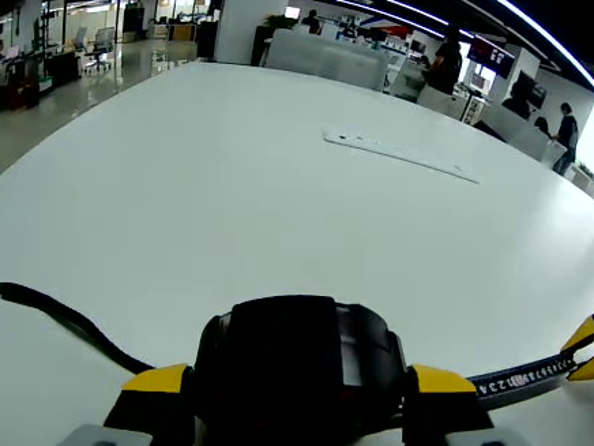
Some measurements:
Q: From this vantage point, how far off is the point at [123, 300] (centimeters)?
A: 16.0 cm
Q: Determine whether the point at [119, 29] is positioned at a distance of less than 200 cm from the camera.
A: Nope
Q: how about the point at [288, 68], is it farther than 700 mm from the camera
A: Yep
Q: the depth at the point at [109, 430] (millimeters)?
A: 52 mm
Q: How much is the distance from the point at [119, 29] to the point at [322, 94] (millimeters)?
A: 5534 mm
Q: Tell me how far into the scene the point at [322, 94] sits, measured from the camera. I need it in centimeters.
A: 67.3 cm
